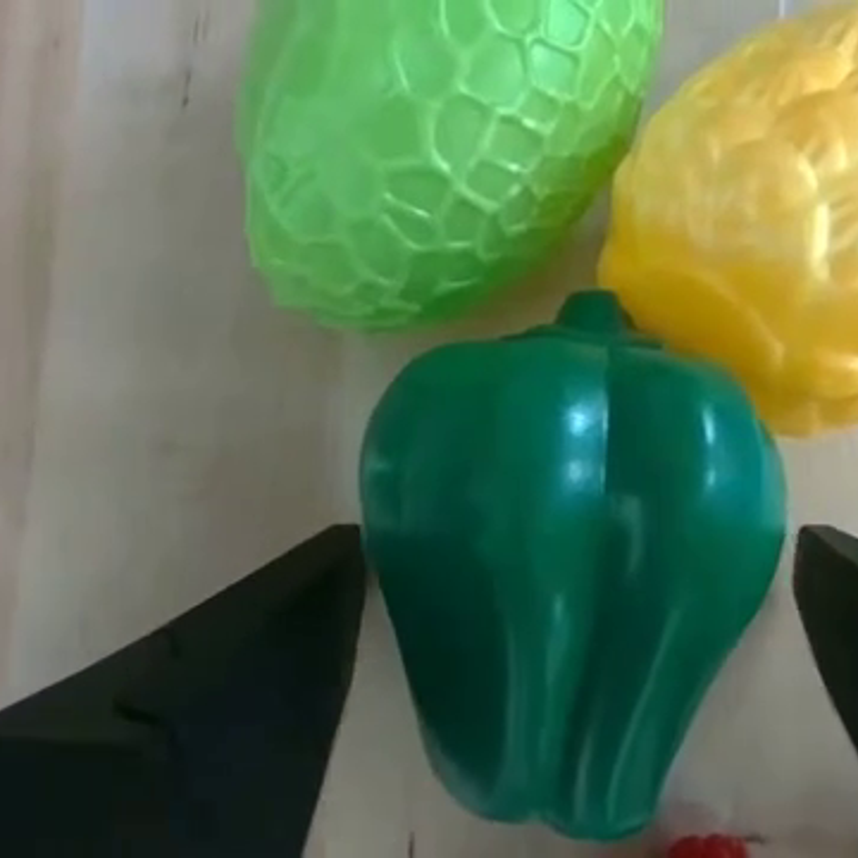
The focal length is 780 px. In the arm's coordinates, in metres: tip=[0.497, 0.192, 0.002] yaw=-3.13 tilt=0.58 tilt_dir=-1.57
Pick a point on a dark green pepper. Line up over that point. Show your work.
Dark green pepper: pixel (575, 477)
Going straight down, the gripper lands at: (599, 558)
Error right in the picture ≈ -0.007 m
Error up in the picture ≈ 0.006 m
Picture right, in the arm's axes = (cos(yaw), sin(yaw)) = (cos(-3.13), sin(-3.13)) = (-1.000, -0.012)
Picture up, in the arm's axes = (-sin(yaw), cos(yaw)) = (0.012, -1.000)
Move = error right · picture right + error up · picture up = -0.007 · (-1.000, -0.012) + 0.006 · (0.012, -1.000) = (0.007, -0.006) m
Target = tip + move = (0.497, 0.192) + (0.007, -0.006) = (0.504, 0.186) m
Length of the move = √(0.007² + (-0.006)²) = 0.009 m
Lined up before moving (within 0.02 m)? 0.009 < 0.02, so yes
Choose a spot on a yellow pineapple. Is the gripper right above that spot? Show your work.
Yellow pineapple: pixel (825, 213)
Going straight down, the gripper lands at: (599, 558)
Error right in the picture ≈ 0.017 m
Error up in the picture ≈ 0.031 m
Picture right, in the arm's axes = (cos(yaw), sin(yaw)) = (cos(-3.13), sin(-3.13)) = (-1.000, -0.012)
Picture up, in the arm's axes = (-sin(yaw), cos(yaw)) = (0.012, -1.000)
Move = error right · picture right + error up · picture up = 0.017 · (-1.000, -0.012) + 0.031 · (0.012, -1.000) = (-0.017, -0.031) m
Target = tip + move = (0.497, 0.192) + (-0.017, -0.031) = (0.480, 0.161) m
Length of the move = √((-0.017)² + (-0.031)²) = 0.035 m
Lined up (within 0.02 m)? 0.035 ≥ 0.02, so no
